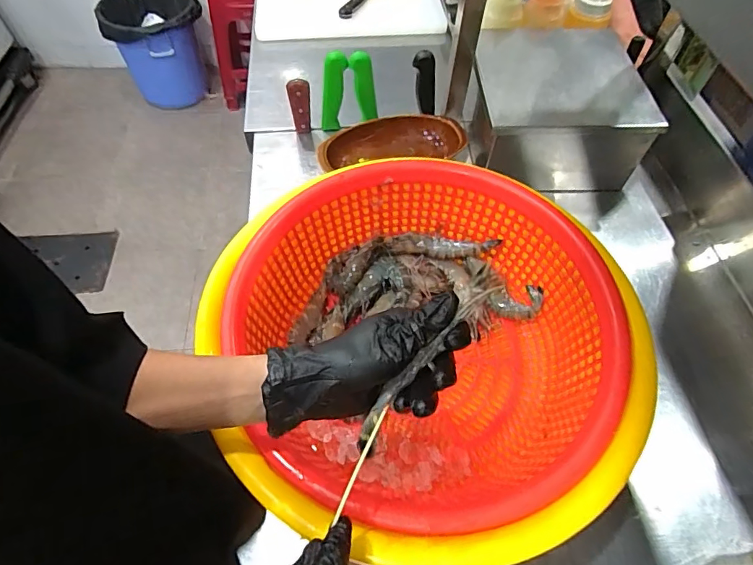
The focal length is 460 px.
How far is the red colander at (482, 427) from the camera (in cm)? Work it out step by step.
Edge pixels: (220, 347), (630, 347)
Real span: about 43.9 cm
Apparent span = 630 - 220 = 410 px
Distance from the camera = focal length * real span / apparent span = 460 * 43.9 / 410 = 49.3 cm
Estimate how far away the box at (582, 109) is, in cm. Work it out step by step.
Edge pixels: (473, 119), (667, 120)
Real span: about 30.3 cm
Apparent span = sqrt((667 - 473)^2 + (120 - 119)^2) = 194 px
Distance from the camera = focal length * real span / apparent span = 460 * 30.3 / 194 = 71.8 cm
